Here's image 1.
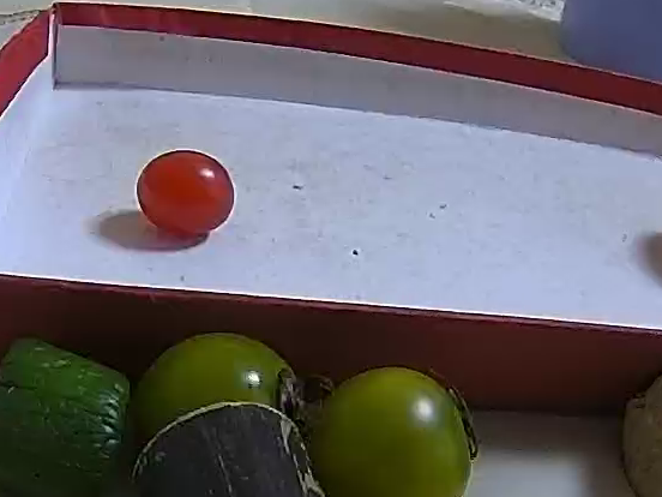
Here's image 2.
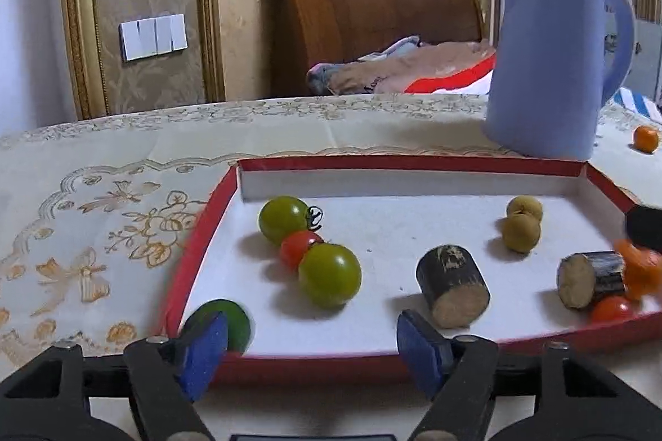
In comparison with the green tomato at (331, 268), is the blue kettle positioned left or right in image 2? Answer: right
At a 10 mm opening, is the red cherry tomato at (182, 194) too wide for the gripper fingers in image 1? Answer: Yes.
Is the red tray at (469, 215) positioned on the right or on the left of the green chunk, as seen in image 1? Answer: right
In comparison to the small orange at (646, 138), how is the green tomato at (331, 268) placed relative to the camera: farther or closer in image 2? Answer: closer
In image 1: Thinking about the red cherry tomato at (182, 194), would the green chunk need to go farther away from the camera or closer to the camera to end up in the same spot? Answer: farther
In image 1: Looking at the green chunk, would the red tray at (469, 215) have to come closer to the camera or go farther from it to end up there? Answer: closer
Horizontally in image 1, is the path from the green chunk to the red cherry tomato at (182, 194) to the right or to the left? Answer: right
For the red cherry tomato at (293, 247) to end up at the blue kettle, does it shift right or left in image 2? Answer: right
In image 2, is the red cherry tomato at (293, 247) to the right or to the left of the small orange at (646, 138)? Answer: left
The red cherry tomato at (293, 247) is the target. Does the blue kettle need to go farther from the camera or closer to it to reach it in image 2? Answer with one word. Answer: closer
